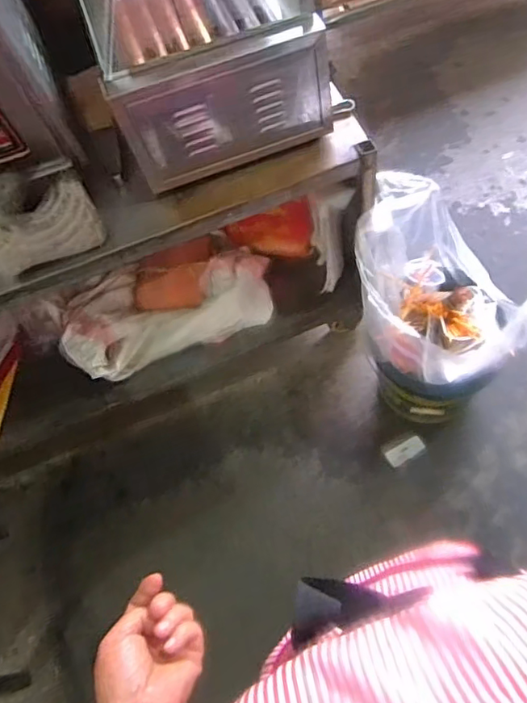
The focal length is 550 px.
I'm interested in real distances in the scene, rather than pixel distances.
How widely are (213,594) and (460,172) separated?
4.909 ft

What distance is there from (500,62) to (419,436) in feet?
5.304

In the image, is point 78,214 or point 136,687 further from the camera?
point 78,214

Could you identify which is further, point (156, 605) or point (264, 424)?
point (264, 424)

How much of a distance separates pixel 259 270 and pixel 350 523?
68.6cm

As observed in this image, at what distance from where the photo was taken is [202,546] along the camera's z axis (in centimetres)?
142.1

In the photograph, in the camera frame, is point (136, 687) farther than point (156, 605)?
No

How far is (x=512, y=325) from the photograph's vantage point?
3.061 feet

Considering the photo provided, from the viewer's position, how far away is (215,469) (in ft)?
4.879

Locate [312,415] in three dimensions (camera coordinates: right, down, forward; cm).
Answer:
(14.0, 17.5, 150.2)

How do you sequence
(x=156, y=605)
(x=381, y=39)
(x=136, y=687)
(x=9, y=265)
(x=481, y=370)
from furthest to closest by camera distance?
(x=381, y=39) > (x=481, y=370) > (x=9, y=265) > (x=156, y=605) > (x=136, y=687)

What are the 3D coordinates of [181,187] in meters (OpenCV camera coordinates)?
(-0.140, -0.288, 0.980)

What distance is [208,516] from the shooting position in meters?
1.448

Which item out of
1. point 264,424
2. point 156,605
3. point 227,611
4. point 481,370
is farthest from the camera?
point 264,424

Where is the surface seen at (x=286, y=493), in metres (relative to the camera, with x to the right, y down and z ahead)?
(0.065, 0.374, 1.457)

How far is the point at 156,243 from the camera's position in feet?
3.164

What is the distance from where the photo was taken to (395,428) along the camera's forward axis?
1.433m

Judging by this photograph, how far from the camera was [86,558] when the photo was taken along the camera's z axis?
142.6cm

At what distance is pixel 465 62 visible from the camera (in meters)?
2.039

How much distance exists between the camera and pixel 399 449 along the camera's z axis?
55.45 inches

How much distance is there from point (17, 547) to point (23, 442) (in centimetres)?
25.1

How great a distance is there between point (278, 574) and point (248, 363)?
55.4cm

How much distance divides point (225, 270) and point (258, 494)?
589 millimetres
